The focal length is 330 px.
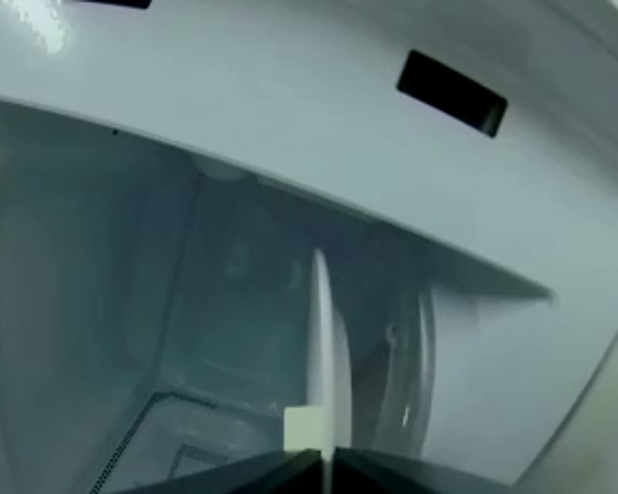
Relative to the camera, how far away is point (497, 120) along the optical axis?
63 millimetres

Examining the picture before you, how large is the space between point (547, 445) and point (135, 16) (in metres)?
0.175

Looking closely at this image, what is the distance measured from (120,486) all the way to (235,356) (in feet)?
0.632

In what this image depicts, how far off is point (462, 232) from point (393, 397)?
0.091 metres

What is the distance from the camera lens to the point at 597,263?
2.65 inches

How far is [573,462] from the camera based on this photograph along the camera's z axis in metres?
0.080

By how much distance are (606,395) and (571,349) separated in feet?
0.120

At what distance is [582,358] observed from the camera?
73mm

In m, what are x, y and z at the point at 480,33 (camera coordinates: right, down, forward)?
(0.034, -0.045, 0.057)

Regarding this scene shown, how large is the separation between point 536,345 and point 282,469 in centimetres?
7.7

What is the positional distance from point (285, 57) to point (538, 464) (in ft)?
0.493

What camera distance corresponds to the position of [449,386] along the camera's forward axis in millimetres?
102

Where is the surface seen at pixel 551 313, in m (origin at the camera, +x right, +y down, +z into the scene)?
(0.063, 0.016, 0.071)

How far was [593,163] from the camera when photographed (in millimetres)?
63

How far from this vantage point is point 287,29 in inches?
2.34

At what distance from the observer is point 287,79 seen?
61 millimetres

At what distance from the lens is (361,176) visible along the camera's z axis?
0.213 feet

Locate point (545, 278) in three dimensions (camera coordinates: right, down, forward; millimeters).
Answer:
(57, 6, 68)
